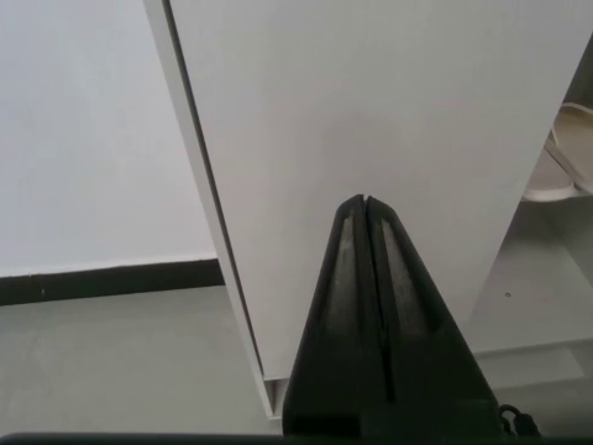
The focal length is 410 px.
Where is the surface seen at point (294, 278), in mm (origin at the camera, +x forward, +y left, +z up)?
(352, 1, -49)

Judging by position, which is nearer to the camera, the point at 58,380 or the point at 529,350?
the point at 529,350

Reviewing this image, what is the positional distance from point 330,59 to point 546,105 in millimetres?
153

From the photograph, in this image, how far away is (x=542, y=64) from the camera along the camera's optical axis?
23.6 cm

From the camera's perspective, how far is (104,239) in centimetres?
72.1

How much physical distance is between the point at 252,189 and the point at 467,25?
0.538ft

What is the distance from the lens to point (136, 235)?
2.361ft

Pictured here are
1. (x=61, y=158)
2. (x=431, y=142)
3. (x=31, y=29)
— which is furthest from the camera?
(x=61, y=158)

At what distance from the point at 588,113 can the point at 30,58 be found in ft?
2.225

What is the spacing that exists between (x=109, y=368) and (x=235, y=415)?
9.36 inches

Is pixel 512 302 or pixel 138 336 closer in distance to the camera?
pixel 512 302

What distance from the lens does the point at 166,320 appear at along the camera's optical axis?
30.09 inches

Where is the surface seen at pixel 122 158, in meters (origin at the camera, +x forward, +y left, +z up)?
(0.614, 0.250, 0.093)

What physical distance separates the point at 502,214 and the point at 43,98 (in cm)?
56.2

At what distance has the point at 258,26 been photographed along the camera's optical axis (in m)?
0.208

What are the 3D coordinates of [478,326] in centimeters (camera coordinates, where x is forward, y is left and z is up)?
(55.8, -26.2, -15.0)

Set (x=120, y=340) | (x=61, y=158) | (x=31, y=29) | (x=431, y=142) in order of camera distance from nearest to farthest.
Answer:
(x=431, y=142) → (x=31, y=29) → (x=61, y=158) → (x=120, y=340)

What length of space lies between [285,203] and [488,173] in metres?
0.154

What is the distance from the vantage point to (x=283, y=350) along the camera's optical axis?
0.445m

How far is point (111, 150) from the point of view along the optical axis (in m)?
0.602

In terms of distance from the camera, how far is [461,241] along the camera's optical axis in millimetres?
348

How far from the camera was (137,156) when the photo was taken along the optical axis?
61.2cm
